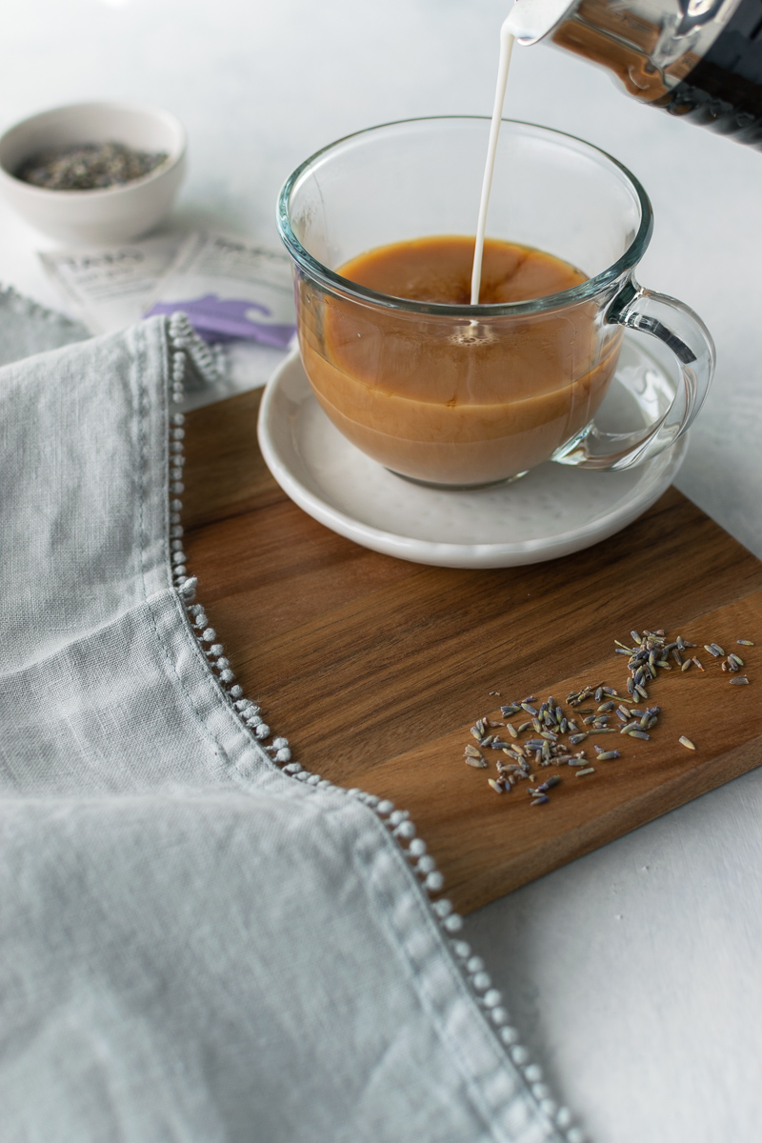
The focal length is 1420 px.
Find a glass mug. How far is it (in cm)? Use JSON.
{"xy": [491, 350], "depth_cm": 39.7}
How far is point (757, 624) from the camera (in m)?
0.414
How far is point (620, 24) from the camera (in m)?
0.363
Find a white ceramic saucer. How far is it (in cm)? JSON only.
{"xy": [471, 512], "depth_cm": 45.1}
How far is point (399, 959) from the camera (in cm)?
34.3
